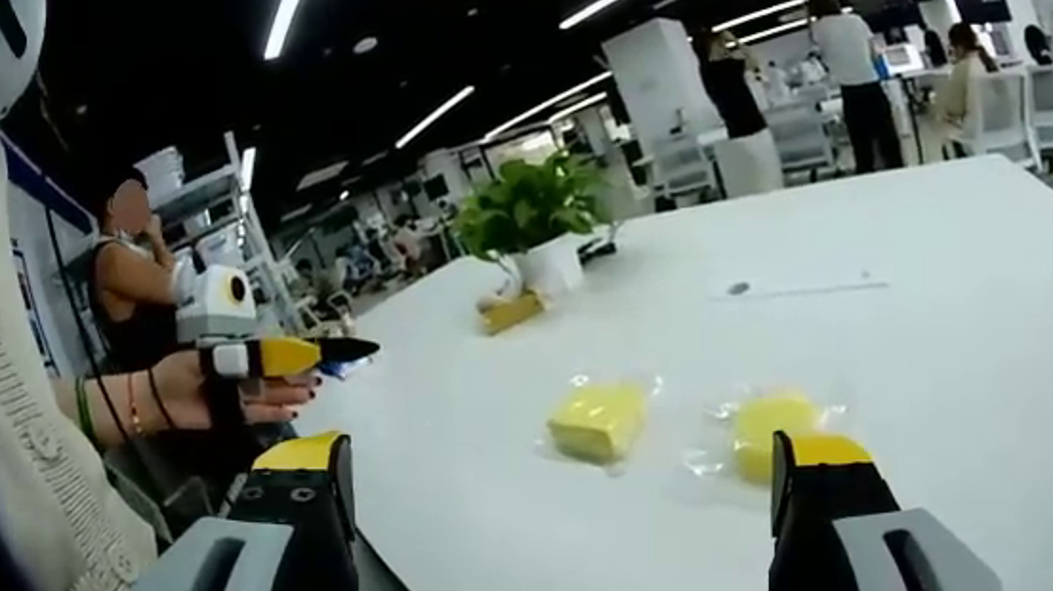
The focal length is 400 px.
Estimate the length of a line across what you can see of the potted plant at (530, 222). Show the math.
Actual size ≈ 29.4 cm
Edge pixels: (509, 267), (566, 152)
Size in the image = sqrt((566 - 509)^2 + (267 - 152)^2) = 128 px
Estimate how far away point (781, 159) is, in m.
2.888
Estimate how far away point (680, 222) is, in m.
1.138
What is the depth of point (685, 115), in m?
5.048
